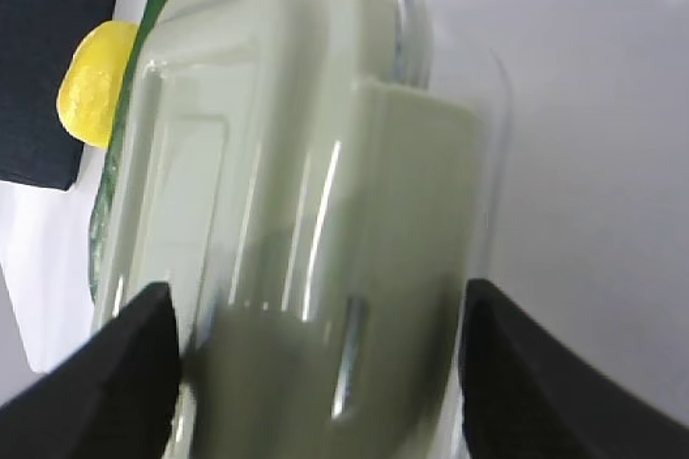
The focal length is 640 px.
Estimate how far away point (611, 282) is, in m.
0.115
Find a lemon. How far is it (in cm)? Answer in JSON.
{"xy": [90, 90], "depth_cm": 29.7}
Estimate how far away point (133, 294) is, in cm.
14.2
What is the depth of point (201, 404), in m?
0.105
